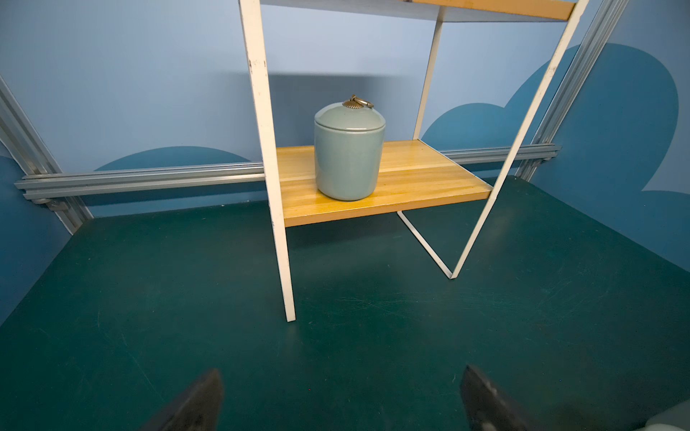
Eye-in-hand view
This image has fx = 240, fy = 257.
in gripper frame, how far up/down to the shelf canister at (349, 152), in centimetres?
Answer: It's 4.8 cm up in the gripper's frame.
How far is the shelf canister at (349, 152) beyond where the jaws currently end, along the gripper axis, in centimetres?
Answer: 17.8 cm more.
